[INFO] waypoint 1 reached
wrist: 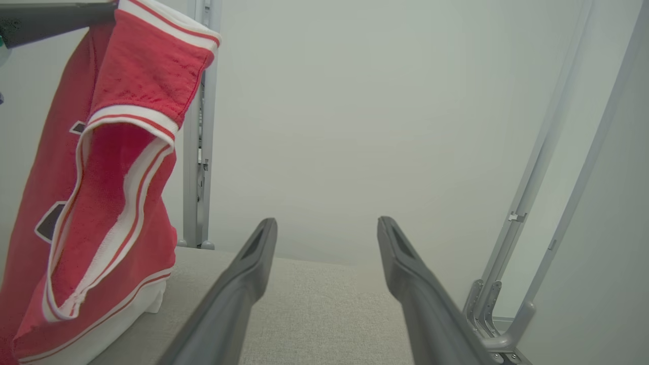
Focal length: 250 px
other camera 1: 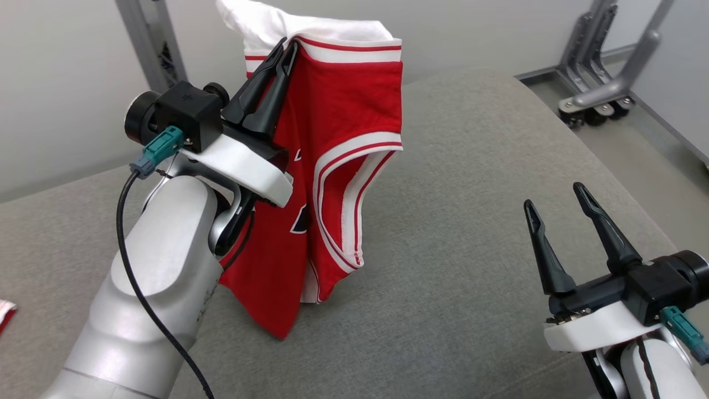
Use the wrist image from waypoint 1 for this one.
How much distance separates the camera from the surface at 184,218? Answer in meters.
Approximately 0.769 metres.
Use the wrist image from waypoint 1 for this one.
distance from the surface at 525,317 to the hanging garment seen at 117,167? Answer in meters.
Approximately 1.057 metres.
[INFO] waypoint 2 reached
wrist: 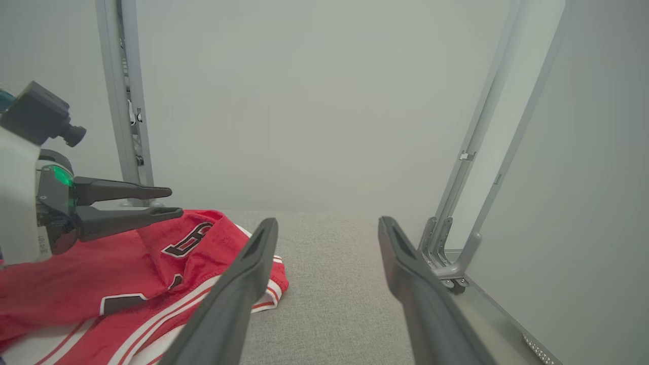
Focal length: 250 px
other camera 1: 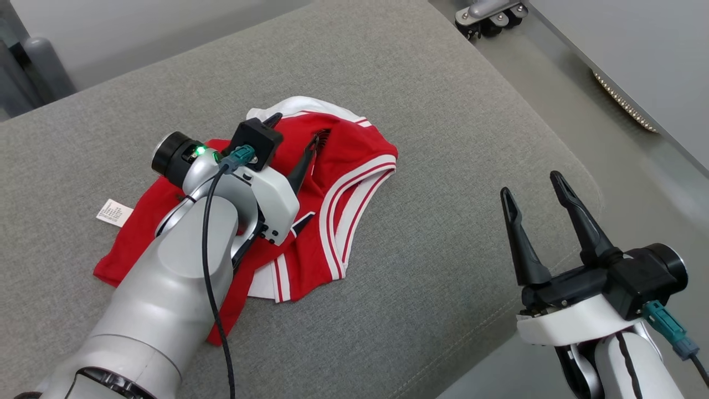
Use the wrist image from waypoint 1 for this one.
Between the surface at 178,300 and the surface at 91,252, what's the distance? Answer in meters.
Approximately 0.198 metres.
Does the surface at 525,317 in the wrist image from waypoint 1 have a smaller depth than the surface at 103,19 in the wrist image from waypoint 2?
No.
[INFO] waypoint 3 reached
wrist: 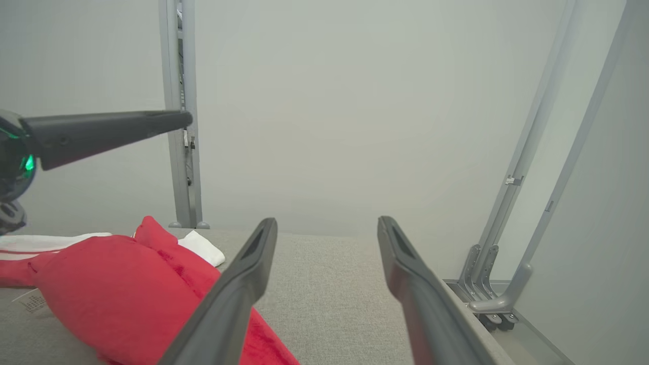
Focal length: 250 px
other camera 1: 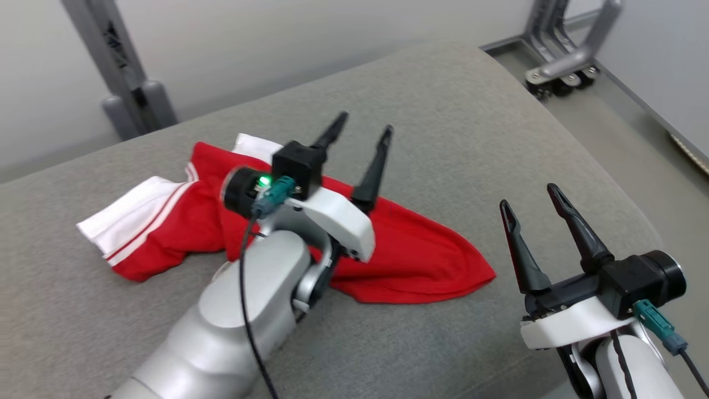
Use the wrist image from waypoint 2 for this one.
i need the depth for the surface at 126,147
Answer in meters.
Approximately 0.647 metres.
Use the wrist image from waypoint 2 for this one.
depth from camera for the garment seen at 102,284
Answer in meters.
Approximately 0.226 metres.
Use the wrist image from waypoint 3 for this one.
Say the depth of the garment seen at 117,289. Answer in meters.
Approximately 0.233 metres.
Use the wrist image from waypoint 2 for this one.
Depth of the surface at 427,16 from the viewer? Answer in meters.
Approximately 0.661 metres.
